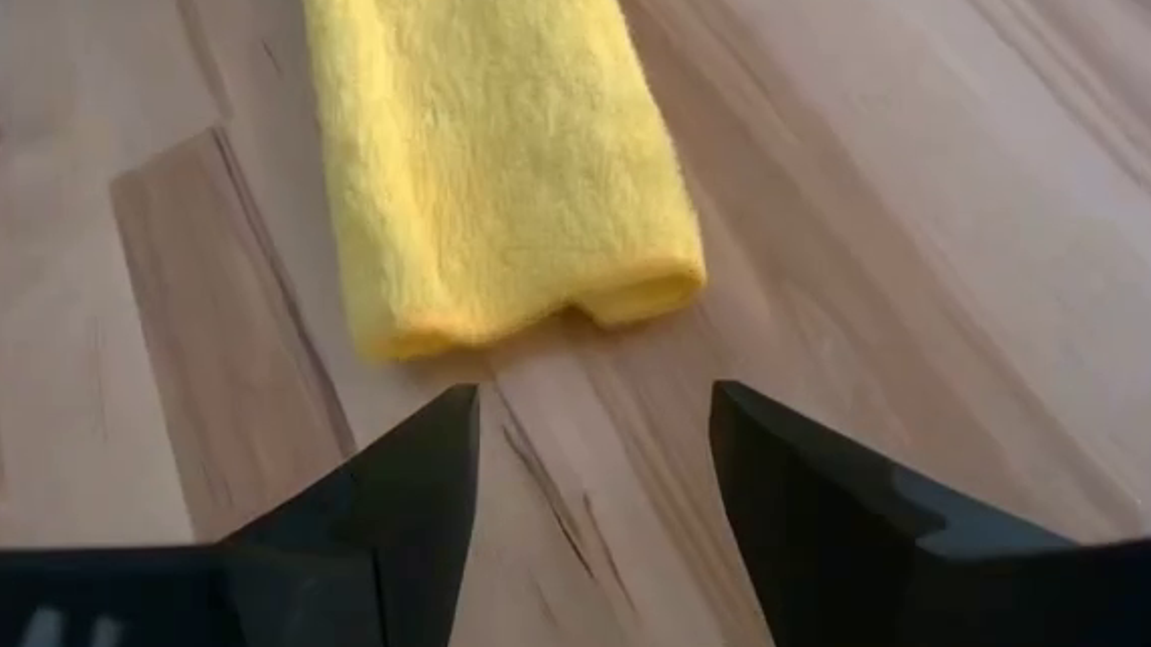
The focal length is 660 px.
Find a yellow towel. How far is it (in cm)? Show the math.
Location: (513, 212)
Edges: (326, 150), (650, 98)
Apparent size = √((650 − 326)² + (150 − 98)²) = 328 px
Actual size ≈ 8.0 cm
Depth = focal length × actual size ÷ apparent size = 660 × 8.0 ÷ 328 = 16.1 cm
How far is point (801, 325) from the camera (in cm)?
15.0
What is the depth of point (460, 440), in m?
0.089
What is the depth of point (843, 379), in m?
0.145
